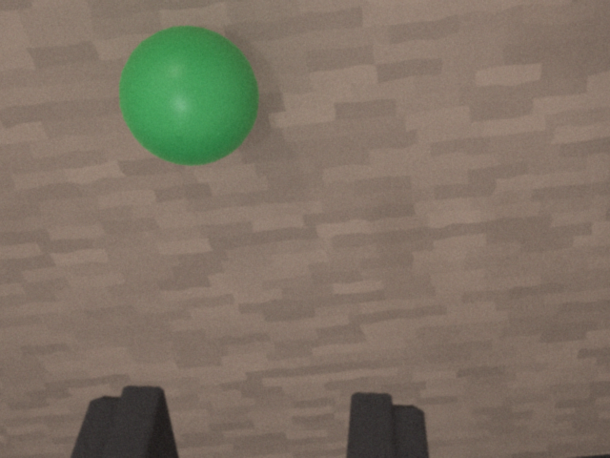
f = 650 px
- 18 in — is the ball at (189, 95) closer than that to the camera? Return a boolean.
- true
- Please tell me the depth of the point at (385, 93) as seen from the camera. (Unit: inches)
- approx. 11.9 in
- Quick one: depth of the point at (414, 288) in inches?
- approx. 15.1 in
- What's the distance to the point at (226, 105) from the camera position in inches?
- approx. 10.0 in
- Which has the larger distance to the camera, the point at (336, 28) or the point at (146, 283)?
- the point at (146, 283)
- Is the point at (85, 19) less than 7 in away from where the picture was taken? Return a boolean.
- false
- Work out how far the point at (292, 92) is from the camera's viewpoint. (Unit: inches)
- approx. 11.9 in
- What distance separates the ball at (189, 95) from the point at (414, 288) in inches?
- approx. 7.6 in
